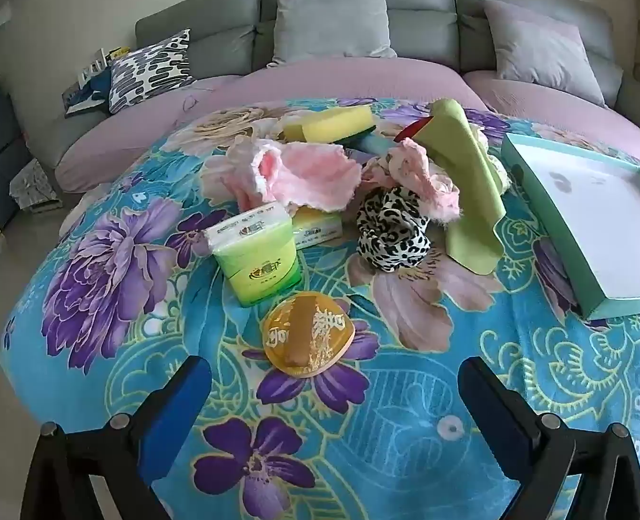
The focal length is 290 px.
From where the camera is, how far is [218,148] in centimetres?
35.9

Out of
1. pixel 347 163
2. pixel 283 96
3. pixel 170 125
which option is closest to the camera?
pixel 347 163

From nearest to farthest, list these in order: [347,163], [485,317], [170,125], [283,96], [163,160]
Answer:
[485,317]
[347,163]
[163,160]
[283,96]
[170,125]

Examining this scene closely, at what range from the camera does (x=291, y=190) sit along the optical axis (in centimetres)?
20.6

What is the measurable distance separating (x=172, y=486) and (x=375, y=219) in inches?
8.87

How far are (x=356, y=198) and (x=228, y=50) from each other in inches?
46.56

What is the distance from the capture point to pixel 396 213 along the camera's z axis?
0.171 metres

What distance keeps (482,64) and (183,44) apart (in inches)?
48.41

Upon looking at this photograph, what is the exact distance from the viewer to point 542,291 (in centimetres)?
17.1

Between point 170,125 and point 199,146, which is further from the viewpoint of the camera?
point 170,125

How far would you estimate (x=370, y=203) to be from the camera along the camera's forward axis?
0.220 m

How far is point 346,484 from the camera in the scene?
4.41 inches

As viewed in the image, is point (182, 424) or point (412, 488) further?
point (412, 488)

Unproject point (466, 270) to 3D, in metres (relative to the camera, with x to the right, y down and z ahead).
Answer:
(0.106, 0.006, 0.193)

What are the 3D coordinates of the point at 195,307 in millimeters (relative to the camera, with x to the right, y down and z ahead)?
(-91, 34, 199)

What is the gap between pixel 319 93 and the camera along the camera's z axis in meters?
0.517

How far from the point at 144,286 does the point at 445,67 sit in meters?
0.992

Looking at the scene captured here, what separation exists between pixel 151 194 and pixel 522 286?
403mm

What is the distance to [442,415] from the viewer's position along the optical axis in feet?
0.426

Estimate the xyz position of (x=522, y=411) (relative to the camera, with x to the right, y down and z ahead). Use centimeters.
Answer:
(5.9, 4.3, 6.2)

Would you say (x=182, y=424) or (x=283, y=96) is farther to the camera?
(x=283, y=96)

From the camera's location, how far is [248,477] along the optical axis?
11.8cm

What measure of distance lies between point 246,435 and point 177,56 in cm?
137.1
